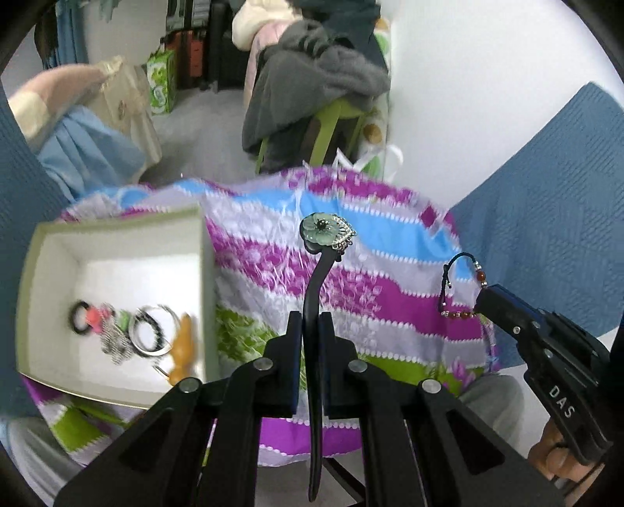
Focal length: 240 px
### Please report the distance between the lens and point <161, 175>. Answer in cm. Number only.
79.9

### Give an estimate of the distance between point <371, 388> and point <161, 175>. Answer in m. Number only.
1.027

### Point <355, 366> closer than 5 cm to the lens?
No

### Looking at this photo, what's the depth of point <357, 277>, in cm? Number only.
33.4

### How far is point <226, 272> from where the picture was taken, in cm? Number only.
28.3

